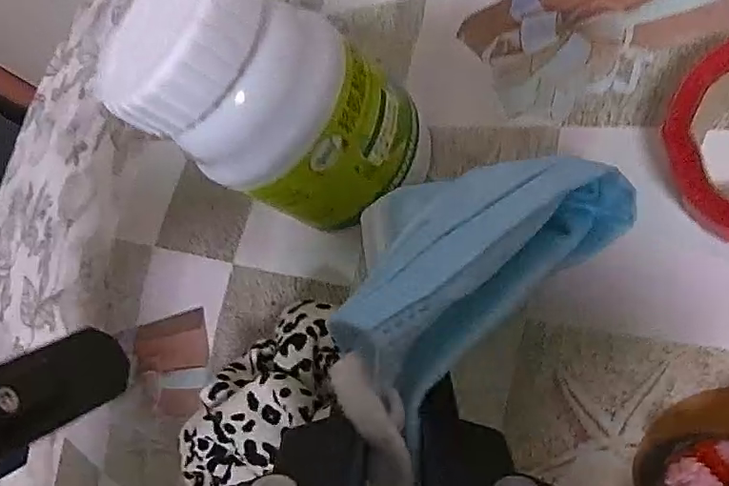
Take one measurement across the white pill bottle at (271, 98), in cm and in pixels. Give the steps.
True size ~ 5.5 cm
Edge pixels: (219, 183), (323, 17)
Size in the image = sqrt((323 - 219)**2 + (183 - 17)**2) = 196 px
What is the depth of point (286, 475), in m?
0.086
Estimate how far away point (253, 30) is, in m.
0.135
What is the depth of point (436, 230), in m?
0.119
